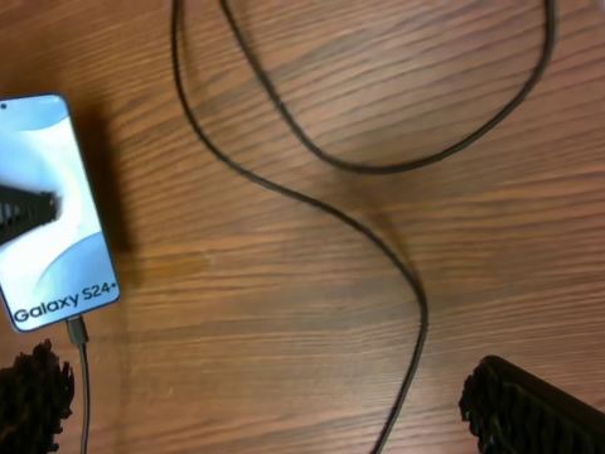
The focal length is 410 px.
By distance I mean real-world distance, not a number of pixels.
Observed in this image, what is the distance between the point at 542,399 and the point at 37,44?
0.393 metres

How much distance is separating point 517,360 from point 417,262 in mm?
102

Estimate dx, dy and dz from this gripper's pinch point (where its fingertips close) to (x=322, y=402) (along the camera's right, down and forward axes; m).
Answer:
(0.022, 0.112, 0.247)

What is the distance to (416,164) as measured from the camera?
28.7 cm

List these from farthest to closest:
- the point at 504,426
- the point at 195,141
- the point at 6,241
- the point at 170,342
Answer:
the point at 170,342, the point at 195,141, the point at 6,241, the point at 504,426

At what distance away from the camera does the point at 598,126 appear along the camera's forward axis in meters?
0.265

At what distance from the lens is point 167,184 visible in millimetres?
321

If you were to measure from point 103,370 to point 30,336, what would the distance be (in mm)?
82

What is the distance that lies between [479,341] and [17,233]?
0.330 m

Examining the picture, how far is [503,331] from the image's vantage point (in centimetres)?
30.4

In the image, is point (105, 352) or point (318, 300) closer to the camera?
point (318, 300)

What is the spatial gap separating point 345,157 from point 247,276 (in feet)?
0.399

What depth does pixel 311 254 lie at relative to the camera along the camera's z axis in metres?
0.314

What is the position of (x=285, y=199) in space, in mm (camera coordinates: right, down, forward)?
(-13, -20, 308)

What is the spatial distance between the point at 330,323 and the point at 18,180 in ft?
0.803

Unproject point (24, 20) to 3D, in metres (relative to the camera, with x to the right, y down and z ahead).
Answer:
(-0.223, -0.166, 0.312)

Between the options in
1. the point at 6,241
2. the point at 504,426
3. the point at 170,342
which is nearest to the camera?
the point at 504,426

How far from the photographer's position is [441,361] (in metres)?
0.317

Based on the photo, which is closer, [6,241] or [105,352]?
[6,241]

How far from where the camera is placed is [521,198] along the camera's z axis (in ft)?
0.924

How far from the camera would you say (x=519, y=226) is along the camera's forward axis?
0.286m

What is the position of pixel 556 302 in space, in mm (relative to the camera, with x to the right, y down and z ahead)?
(176, 52, 293)

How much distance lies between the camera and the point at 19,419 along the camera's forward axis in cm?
7.3

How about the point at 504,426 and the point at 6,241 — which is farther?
the point at 6,241

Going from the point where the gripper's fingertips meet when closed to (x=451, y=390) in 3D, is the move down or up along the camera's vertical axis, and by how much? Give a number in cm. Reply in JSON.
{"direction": "down", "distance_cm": 9.1}

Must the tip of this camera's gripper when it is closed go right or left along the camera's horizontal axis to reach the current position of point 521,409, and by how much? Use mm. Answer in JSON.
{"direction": "right", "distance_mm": 48}

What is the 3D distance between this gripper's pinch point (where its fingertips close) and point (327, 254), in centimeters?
21.9
